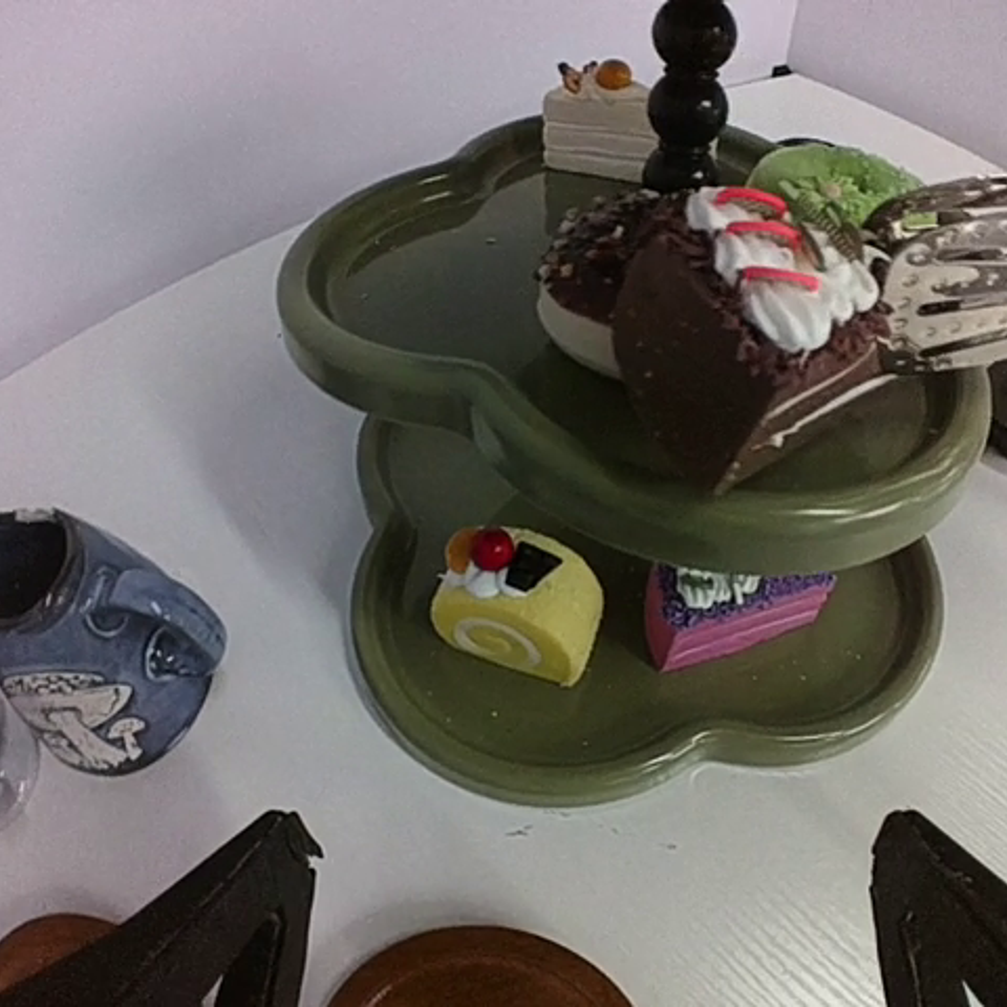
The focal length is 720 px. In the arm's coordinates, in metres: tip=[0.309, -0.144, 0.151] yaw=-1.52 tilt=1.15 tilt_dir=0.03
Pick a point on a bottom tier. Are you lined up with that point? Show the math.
Bottom tier: pixel (517, 739)
Spot straight below the gripper: (579, 943)
Offset right in the picture ≈ -0.024 m
Offset up in the picture ≈ 0.072 m
Picture right, in the arm's axes = (cos(yaw), sin(yaw)) = (cos(-1.52), sin(-1.52)) = (0.051, -0.999)
Picture up, in the arm's axes = (-sin(yaw), cos(yaw)) = (0.999, 0.051)
Move = offset right × picture right + offset up × picture up = -0.024 × (0.051, -0.999) + 0.072 × (0.999, 0.051) = (0.071, 0.028) m
Target = tip + move = (0.309, -0.144) + (0.071, 0.028) = (0.380, -0.116) m
Distance to move = √(0.071² + 0.028²) = 0.076 m
Lined up (within 0.02 m)? 0.076 ≥ 0.02, so no
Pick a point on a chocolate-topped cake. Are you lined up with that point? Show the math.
Chocolate-topped cake: pixel (750, 324)
Spot straight below the gripper: (579, 943)
Offset right in the picture ≈ 0.022 m
Offset up in the picture ≈ 0.071 m
Picture right, in the arm's axes = (cos(yaw), sin(yaw)) = (cos(-1.52), sin(-1.52)) = (0.051, -0.999)
Picture up, in the arm's axes = (-sin(yaw), cos(yaw)) = (0.999, 0.051)
Move = offset right × picture right + offset up × picture up = 0.022 × (0.051, -0.999) + 0.071 × (0.999, 0.051) = (0.072, -0.018) m
Target = tip + move = (0.309, -0.144) + (0.072, -0.018) = (0.381, -0.162) m
Distance to move = √(0.072² + (-0.018)²) = 0.074 m
Lined up (within 0.02 m)? 0.074 ≥ 0.02, so no
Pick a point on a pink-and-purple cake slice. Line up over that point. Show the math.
Pink-and-purple cake slice: pixel (703, 617)
Spot straight below the gripper: (579, 943)
Offset right in the picture ≈ 0.043 m
Offset up in the picture ≈ 0.110 m
Picture right, in the arm's axes = (cos(yaw), sin(yaw)) = (cos(-1.52), sin(-1.52)) = (0.051, -0.999)
Picture up, in the arm's axes = (-sin(yaw), cos(yaw)) = (0.999, 0.051)
Move = offset right × picture right + offset up × picture up = 0.043 × (0.051, -0.999) + 0.110 × (0.999, 0.051) = (0.112, -0.037) m
Target = tip + move = (0.309, -0.144) + (0.112, -0.037) = (0.421, -0.181) m
Distance to move = √(0.112² + (-0.037)²) = 0.118 m
Already lined up (within 0.02 m)? 0.118 ≥ 0.02, so no
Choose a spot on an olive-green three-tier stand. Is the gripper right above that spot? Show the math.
Olive-green three-tier stand: pixel (410, 292)
Spot straight below the gripper: (579, 943)
Offset right in the picture ≈ -0.058 m
Offset up in the picture ≈ 0.161 m
Picture right, in the arm's axes = (cos(yaw), sin(yaw)) = (cos(-1.52), sin(-1.52)) = (0.051, -0.999)
Picture up, in the arm's axes = (-sin(yaw), cos(yaw)) = (0.999, 0.051)
Move = offset right × picture right + offset up × picture up = -0.058 × (0.051, -0.999) + 0.161 × (0.999, 0.051) = (0.158, 0.066) m
Target = tip + move = (0.309, -0.144) + (0.158, 0.066) = (0.467, -0.078) m
Distance to move = √(0.158² + 0.066²) = 0.171 m
Lined up (within 0.02 m)? 0.171 ≥ 0.02, so no
